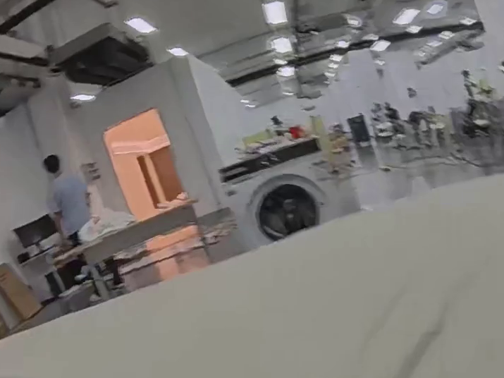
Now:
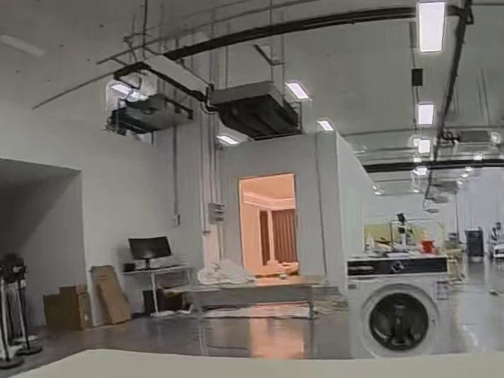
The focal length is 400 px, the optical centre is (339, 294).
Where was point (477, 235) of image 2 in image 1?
[359, 120]
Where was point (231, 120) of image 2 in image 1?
[79, 75]
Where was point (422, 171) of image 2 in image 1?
[288, 72]
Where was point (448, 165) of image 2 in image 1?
[313, 59]
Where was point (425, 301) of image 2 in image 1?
[307, 186]
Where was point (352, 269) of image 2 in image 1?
[227, 175]
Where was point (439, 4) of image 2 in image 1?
out of view
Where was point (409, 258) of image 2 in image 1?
[279, 148]
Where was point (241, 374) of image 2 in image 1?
[128, 306]
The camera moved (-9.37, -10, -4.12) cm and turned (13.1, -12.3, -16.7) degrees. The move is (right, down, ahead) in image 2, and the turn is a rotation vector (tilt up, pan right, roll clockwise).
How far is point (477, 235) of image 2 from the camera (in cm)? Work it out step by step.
In image 1: (359, 120)
Lens distortion: too large to triangulate
Depth by eye ≈ 821.8 cm
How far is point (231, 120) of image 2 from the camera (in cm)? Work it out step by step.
In image 1: (79, 75)
Lens distortion: too large to triangulate
Depth by eye ≈ 629.5 cm
